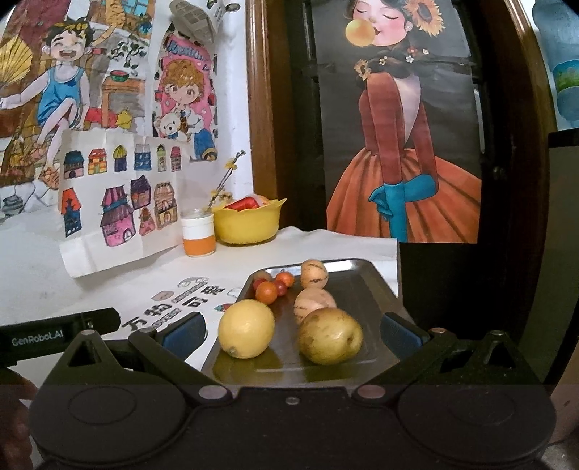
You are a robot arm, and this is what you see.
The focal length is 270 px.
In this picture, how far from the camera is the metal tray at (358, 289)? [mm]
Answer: 372mm.
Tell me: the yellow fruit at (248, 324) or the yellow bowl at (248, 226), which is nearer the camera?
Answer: The yellow fruit.
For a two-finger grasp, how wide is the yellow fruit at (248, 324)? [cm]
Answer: 5.1cm.
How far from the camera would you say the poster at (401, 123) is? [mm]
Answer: 820mm.
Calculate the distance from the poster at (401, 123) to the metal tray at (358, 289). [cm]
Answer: 73.0cm.
